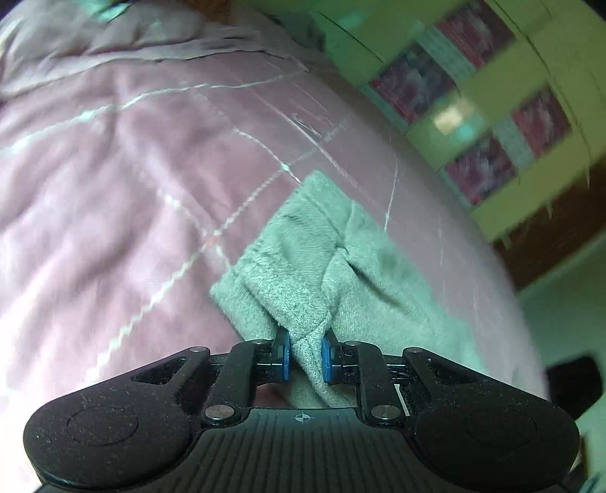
Could you estimate how far the point at column 302, row 340 is from the camera, in inches?

5.1 in

How far off is the point at column 377, row 145 from whoever took this picture, in inches?

24.5 in

From this vantage point, how far off is the point at column 281, row 276, in inches?

5.8 in

depth check: the point at column 292, row 33 vs the point at column 463, row 46, which is farther

The point at column 463, row 46

What's the z-distance of the point at column 82, row 298 from the camera, in inches?

4.0 in

